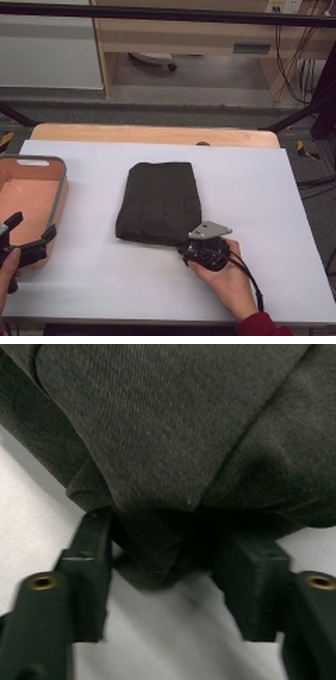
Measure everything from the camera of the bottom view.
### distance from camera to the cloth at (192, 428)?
6.4 cm

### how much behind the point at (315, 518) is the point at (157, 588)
2.9 cm

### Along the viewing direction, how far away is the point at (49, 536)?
11.0 cm

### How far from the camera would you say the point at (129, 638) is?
9.6 cm

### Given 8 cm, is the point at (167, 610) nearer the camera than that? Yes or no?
no

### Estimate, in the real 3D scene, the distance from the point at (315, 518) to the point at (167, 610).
5.4 cm

